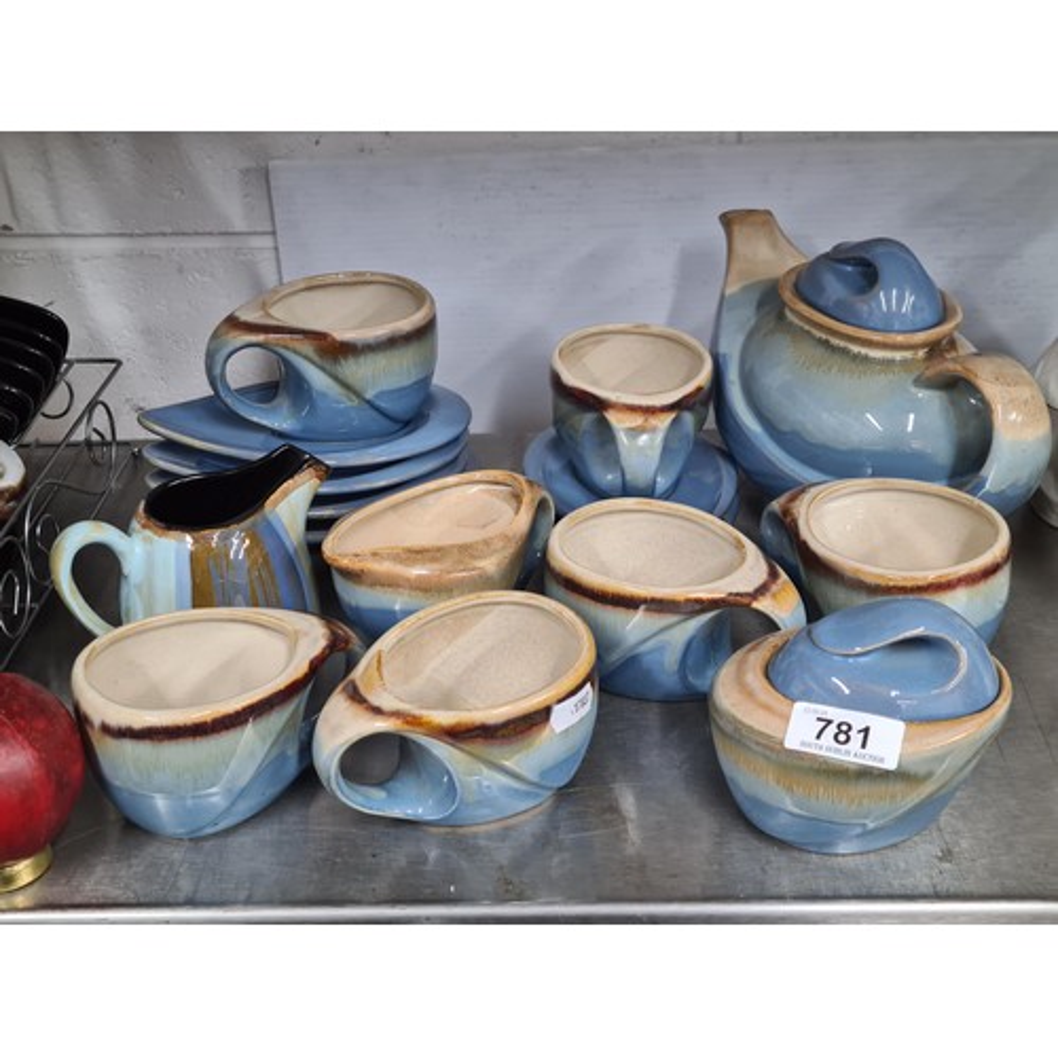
distance camera to the spot at pixel <453, 663> - 975 mm
distance camera to the blue and cream glazed bowl at <858, 724> - 898 mm
distance camera to the blue saucer at <261, 439> - 1105 mm
